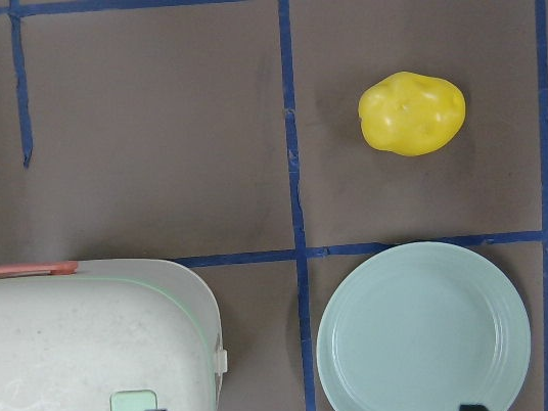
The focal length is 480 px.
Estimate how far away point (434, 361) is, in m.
0.458
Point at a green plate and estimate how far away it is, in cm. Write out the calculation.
Position in the image: (423, 332)
Endpoints: (331, 404), (513, 287)
Span in pixels = √((513 − 331)² + (404 − 287)²) = 216 px
True span ≈ 20.2 cm
Depth = focal length × true span ÷ span in pixels = 480 × 20.2 ÷ 216 = 44.9 cm
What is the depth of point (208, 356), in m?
0.302
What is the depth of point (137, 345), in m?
0.271
